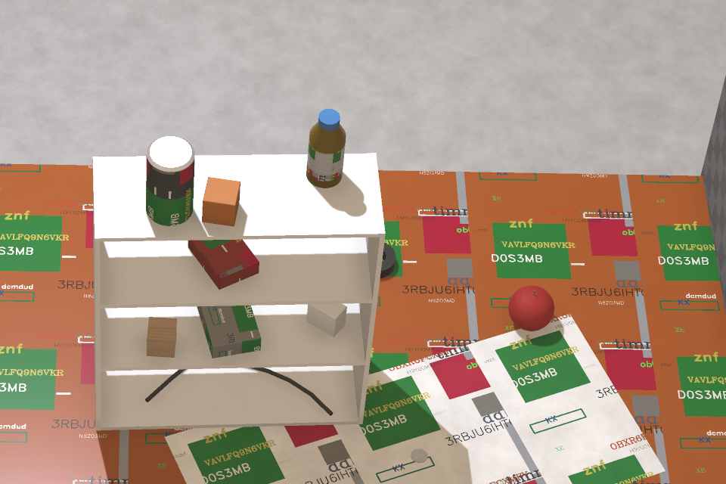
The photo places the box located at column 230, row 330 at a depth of 4.0 metres.
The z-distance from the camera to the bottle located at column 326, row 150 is 3.7 metres.
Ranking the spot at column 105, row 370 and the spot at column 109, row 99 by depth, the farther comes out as the spot at column 109, row 99.
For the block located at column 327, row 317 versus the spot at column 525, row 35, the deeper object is the spot at column 525, row 35.
